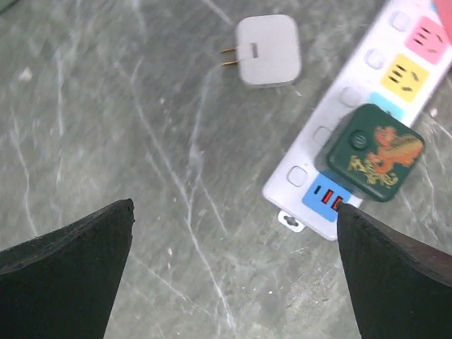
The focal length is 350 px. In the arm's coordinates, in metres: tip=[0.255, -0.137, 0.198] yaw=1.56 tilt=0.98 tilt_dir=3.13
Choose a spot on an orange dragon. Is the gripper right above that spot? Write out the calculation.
Orange dragon: pixel (400, 148)
Where the gripper would land: (243, 203)
Offset right in the image ≈ 0.114 m
Offset up in the image ≈ 0.040 m
Image right, in the arm's axes = (cos(yaw), sin(yaw)) = (cos(1.56), sin(1.56)) = (0.011, 1.000)
Image up, in the arm's axes = (-sin(yaw), cos(yaw)) = (-1.000, 0.011)
Move = offset right * image right + offset up * image up = 0.114 * (0.011, 1.000) + 0.040 * (-1.000, 0.011) = (-0.039, 0.114) m
New position = tip + move = (0.255, -0.137) + (-0.039, 0.114) = (0.216, -0.023) m
Length of the move = sqrt((-0.039)^2 + 0.114^2) = 0.120 m
Lined up (within 0.02 m)? 0.120 >= 0.02, so no
